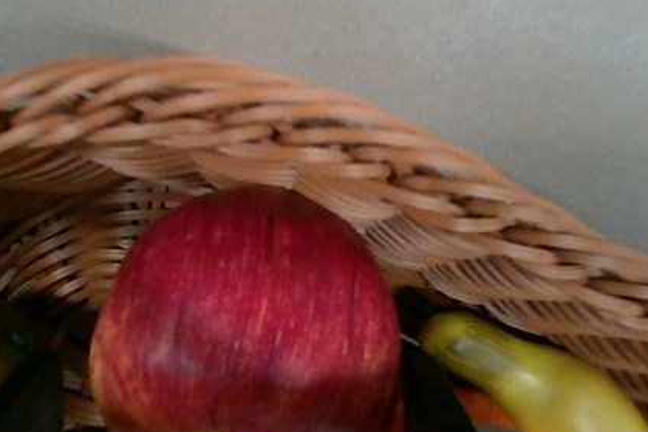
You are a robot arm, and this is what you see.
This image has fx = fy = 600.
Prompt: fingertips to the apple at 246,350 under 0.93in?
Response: No.

